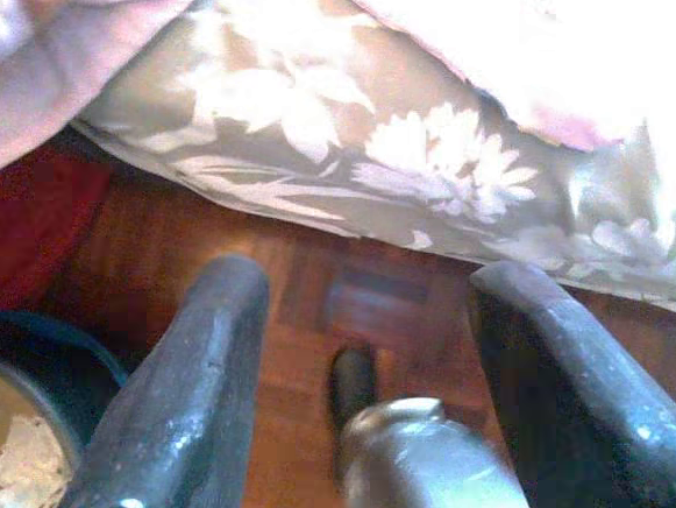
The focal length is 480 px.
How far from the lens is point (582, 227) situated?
0.301 metres

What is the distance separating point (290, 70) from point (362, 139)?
55 mm

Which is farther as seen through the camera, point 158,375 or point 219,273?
point 219,273

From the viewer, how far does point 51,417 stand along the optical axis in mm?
426

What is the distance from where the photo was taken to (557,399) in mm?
66

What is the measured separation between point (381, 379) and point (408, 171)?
0.428m

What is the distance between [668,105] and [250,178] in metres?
0.249

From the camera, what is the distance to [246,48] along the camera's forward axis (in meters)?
0.234

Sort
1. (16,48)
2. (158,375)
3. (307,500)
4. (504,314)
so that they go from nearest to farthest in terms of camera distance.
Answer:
1. (158,375)
2. (504,314)
3. (16,48)
4. (307,500)

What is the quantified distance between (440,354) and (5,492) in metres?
0.520

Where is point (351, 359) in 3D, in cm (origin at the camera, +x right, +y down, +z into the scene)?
(1.8, 14.3, 63.4)

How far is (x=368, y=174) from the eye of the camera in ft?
0.983

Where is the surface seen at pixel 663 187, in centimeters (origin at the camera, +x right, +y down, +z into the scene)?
(17.9, -3.7, 25.6)

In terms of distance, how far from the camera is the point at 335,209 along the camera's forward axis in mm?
375

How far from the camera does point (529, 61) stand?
225 millimetres

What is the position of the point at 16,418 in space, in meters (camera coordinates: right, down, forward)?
(-0.324, 0.166, 0.466)

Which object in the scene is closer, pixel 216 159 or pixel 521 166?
pixel 521 166

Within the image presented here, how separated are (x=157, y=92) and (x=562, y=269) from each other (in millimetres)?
326

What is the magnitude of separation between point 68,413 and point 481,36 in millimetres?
458

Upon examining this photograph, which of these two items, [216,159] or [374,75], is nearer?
[374,75]

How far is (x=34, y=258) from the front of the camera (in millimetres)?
519

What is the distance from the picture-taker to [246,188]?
352mm

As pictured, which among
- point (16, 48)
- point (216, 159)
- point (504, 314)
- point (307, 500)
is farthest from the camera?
point (307, 500)
